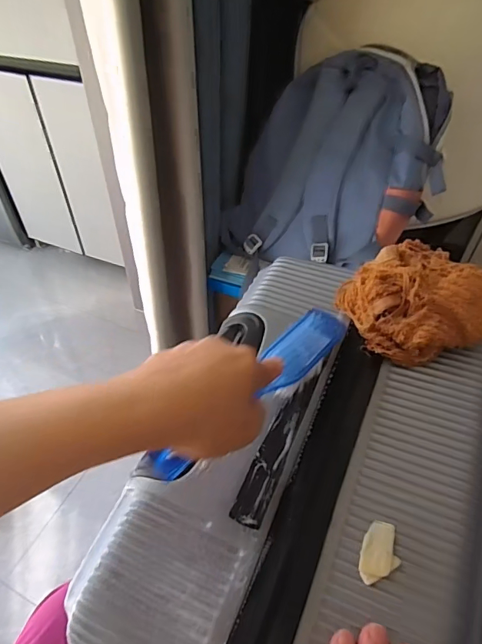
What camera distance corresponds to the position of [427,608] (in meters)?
0.284

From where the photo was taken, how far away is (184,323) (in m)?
0.929

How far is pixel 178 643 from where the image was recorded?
0.256 meters

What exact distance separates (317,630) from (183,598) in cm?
8.8

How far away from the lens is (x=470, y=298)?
41.8cm

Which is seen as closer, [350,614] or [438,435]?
[350,614]

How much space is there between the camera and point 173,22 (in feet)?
2.046

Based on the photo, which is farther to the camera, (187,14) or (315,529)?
(187,14)

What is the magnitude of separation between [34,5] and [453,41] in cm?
120.8

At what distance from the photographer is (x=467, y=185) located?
116.3cm

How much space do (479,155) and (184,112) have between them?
0.778 m

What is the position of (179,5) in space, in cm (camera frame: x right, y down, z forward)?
(-8.2, -39.5, 61.5)

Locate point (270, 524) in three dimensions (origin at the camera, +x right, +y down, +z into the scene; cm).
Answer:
(2.1, 14.9, 31.7)

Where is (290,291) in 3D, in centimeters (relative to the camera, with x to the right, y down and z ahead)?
(5.1, -2.9, 49.1)

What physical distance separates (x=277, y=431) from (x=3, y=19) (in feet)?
5.197

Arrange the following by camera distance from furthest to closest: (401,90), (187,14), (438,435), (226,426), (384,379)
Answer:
(401,90) > (187,14) > (384,379) > (438,435) > (226,426)

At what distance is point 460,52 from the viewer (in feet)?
3.379

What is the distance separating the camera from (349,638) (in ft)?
0.853

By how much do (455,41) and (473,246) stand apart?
453 mm

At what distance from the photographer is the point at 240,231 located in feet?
3.234

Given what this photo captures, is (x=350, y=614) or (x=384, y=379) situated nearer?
(x=350, y=614)

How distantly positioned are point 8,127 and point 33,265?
1.458ft

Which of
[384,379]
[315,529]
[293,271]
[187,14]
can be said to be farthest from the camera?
[187,14]
